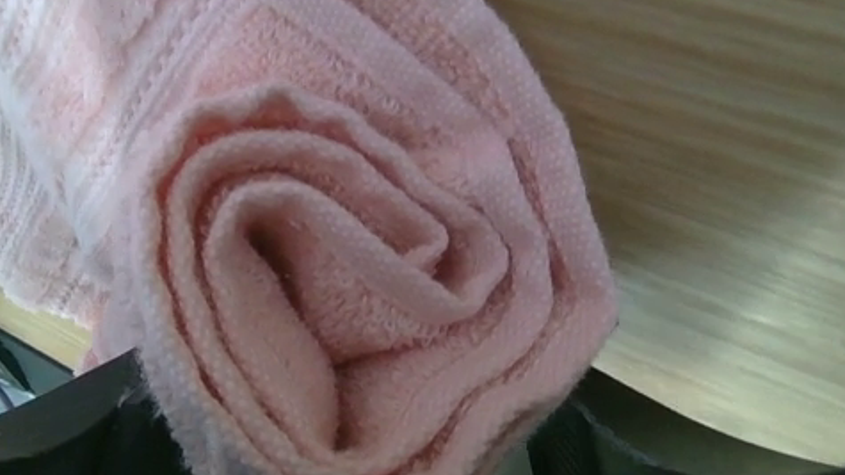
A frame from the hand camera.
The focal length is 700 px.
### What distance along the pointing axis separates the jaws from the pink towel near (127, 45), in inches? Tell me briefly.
It's 0.7 inches.

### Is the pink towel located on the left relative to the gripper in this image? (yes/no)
Yes

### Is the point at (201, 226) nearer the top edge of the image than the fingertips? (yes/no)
Yes.

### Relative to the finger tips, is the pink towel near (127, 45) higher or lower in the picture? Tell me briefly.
The pink towel near (127, 45) is higher in the picture.

